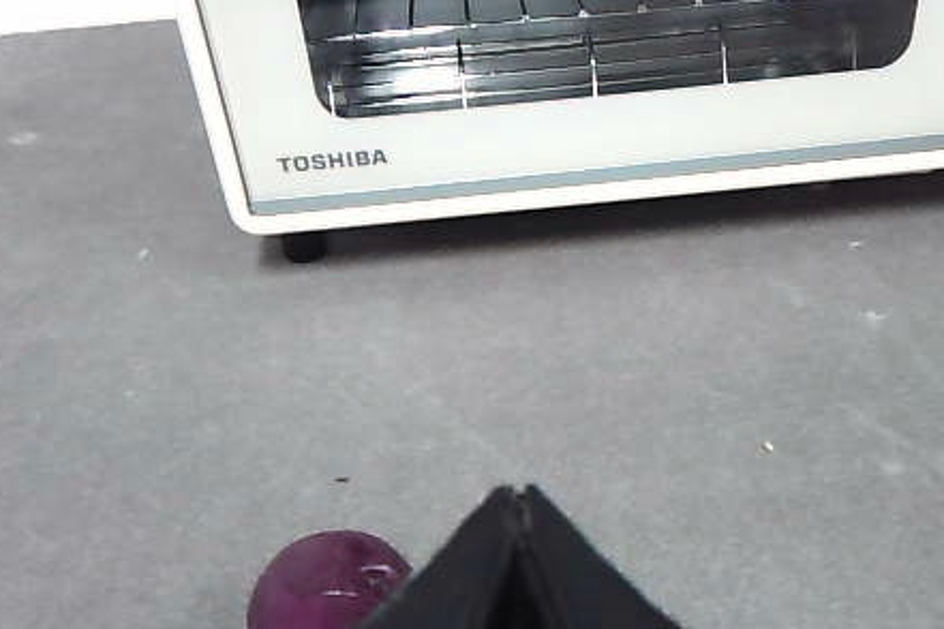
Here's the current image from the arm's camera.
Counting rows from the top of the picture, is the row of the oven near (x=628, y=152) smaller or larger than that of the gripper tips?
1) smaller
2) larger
1
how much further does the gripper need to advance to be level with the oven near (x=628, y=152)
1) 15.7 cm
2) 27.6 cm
2
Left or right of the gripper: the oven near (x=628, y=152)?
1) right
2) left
1
